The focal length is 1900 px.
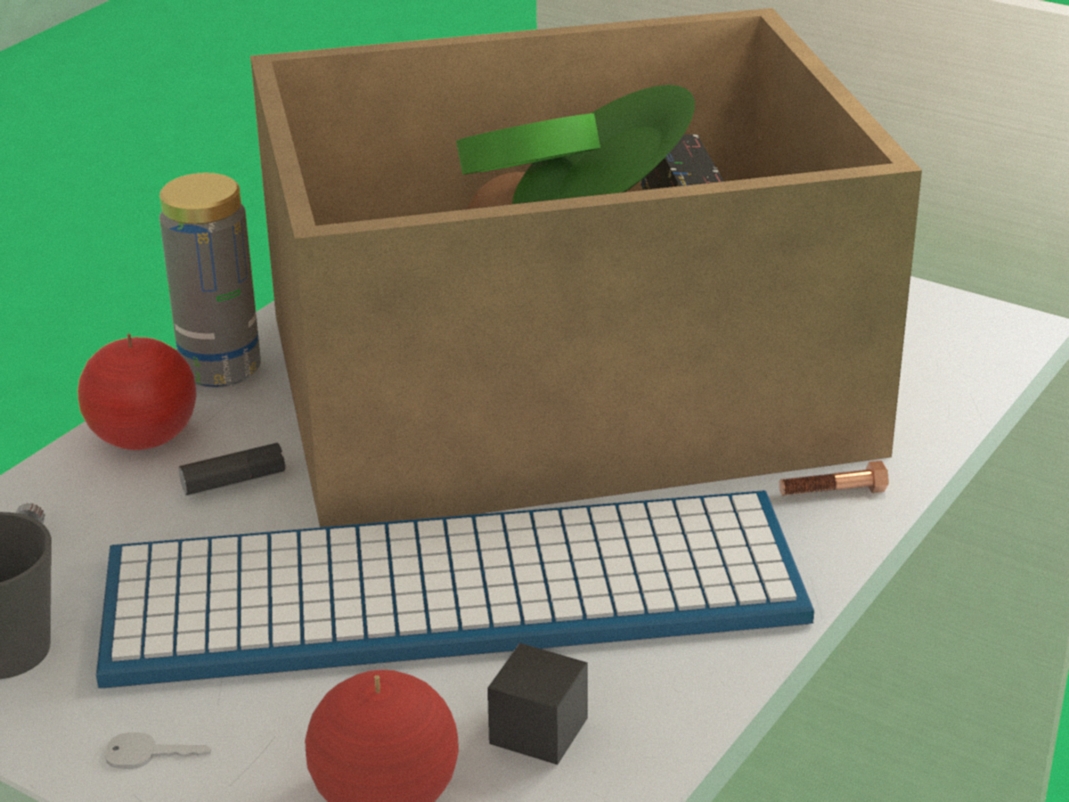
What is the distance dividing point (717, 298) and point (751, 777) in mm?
978

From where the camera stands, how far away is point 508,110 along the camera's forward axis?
4.721ft

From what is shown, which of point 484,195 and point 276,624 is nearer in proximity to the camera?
point 276,624

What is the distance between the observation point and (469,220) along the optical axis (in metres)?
1.157

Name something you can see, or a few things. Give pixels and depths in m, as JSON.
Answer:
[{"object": "key", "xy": [143, 750], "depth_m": 1.076}, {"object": "jar", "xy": [210, 278], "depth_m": 1.360}]

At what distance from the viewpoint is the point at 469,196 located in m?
1.469

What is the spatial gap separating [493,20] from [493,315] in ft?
11.592

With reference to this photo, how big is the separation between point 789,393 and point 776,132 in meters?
0.258

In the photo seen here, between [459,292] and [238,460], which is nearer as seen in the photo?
[459,292]

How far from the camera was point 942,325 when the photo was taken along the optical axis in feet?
4.856

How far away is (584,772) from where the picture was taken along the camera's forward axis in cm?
106.2

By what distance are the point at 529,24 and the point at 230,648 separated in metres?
3.620

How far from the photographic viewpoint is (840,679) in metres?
1.931

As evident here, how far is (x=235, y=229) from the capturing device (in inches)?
53.32

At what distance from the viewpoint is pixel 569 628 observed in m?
1.148

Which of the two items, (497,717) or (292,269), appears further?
(292,269)

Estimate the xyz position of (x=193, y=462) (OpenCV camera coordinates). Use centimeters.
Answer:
(-23.2, 4.2, 129.3)

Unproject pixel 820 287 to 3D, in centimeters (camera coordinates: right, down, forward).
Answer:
(18.7, -7.4, 123.8)
